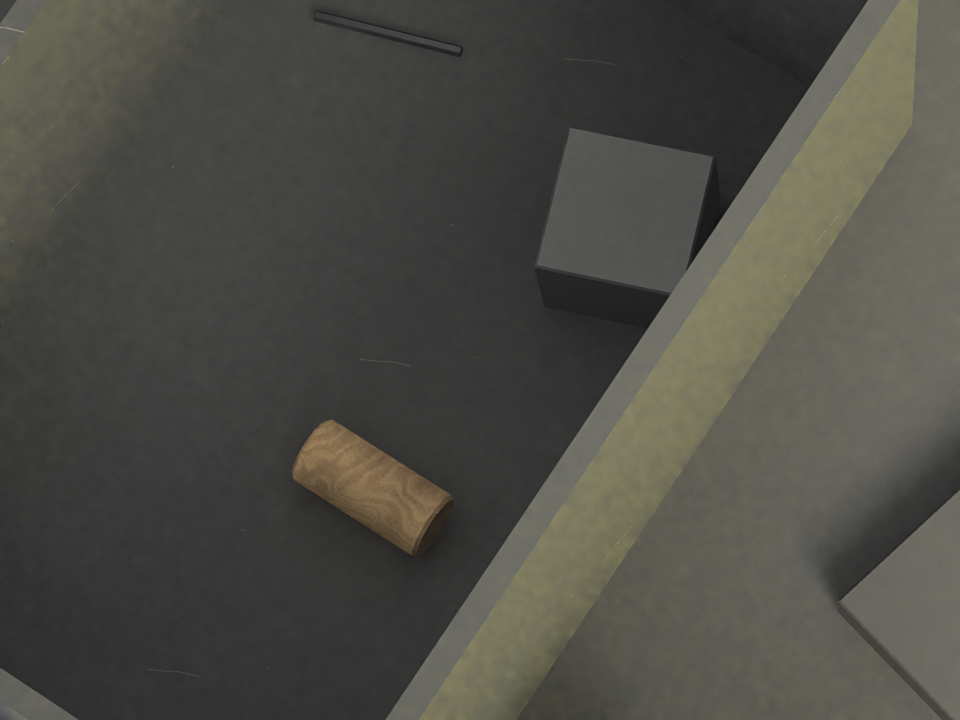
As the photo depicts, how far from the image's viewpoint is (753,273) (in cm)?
143.8

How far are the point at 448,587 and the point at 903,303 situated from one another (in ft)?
0.67

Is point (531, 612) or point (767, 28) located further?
point (767, 28)

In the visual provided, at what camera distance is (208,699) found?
1.53 meters

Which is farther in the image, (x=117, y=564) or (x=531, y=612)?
(x=117, y=564)

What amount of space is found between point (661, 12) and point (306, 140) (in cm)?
14.6

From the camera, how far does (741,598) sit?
4.990 ft

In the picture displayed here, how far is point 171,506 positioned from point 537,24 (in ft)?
0.77

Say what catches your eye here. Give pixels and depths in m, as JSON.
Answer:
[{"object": "block", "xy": [623, 225], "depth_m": 1.501}, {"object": "cylinder", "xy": [372, 487], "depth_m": 1.513}]

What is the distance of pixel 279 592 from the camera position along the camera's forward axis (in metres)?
1.53

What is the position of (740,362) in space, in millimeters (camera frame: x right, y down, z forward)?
(97, 1, 1517)

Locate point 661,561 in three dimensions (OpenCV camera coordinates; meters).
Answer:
(0.068, 0.075, 1.527)

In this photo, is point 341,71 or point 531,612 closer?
point 531,612

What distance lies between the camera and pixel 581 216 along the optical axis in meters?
1.50

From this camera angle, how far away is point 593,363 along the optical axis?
5.072ft

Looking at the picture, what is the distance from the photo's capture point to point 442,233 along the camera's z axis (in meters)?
1.56

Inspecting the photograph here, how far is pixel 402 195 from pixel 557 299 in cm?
7.9

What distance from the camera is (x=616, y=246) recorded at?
1.50m
